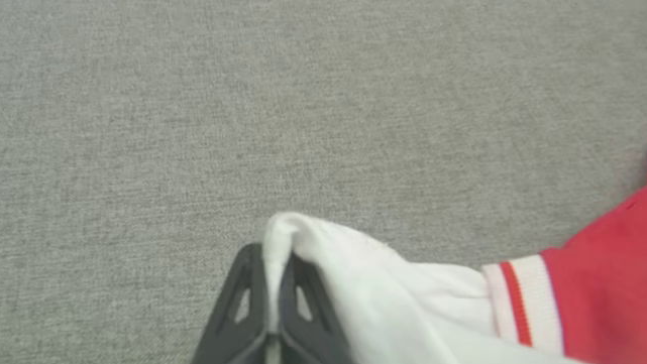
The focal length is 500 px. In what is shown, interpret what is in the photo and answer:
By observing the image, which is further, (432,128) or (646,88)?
(646,88)

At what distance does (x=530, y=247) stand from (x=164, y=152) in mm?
127

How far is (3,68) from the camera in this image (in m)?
0.197

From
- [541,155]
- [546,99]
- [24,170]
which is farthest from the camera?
[546,99]

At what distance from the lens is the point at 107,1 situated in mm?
238

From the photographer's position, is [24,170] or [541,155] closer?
[24,170]

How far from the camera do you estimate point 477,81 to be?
217mm

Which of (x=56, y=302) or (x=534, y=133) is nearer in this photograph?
(x=56, y=302)

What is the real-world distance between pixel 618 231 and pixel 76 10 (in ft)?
0.796

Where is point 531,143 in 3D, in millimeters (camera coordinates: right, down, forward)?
(76, -14, 195)

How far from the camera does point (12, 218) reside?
148 mm

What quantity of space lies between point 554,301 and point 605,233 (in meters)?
0.039

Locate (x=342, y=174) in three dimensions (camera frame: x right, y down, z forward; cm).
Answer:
(0.6, -0.2, 17.5)

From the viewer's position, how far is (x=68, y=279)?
13.7cm

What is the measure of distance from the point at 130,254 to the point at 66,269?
0.065 feet

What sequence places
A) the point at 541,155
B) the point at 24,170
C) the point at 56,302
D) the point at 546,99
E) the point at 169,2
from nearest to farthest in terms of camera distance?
the point at 56,302
the point at 24,170
the point at 541,155
the point at 546,99
the point at 169,2

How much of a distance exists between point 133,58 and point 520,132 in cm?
15.9

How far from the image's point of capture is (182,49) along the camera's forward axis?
214mm

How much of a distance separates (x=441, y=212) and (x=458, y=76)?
2.95 inches

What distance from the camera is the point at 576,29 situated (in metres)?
0.253

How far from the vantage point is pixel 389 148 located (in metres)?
0.186

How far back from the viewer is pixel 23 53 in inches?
8.04

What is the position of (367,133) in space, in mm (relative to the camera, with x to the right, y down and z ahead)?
(16, -18, 190)
